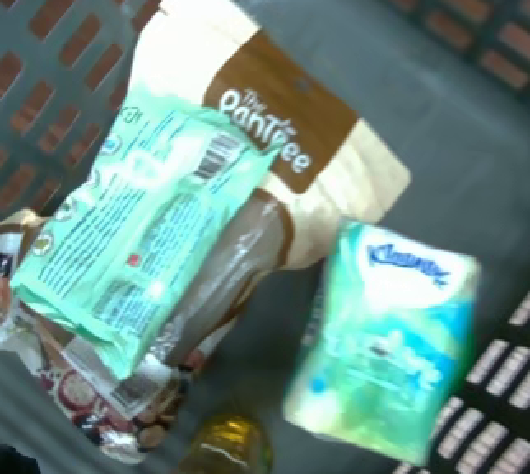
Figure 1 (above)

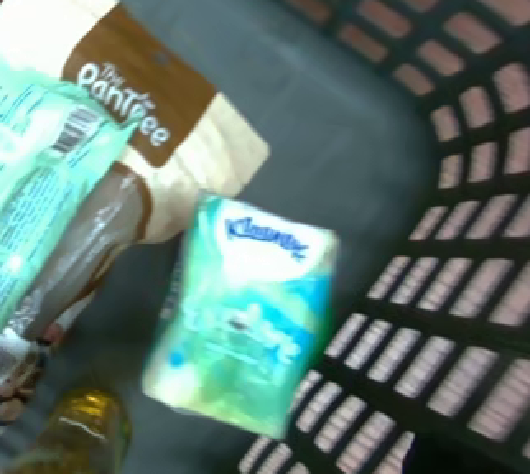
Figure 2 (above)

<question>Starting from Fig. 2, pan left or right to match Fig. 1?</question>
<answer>Left.</answer>
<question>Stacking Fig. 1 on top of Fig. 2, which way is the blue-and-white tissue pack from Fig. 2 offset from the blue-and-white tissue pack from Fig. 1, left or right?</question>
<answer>Left.</answer>
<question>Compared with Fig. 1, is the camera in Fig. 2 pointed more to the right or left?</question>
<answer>Right.</answer>
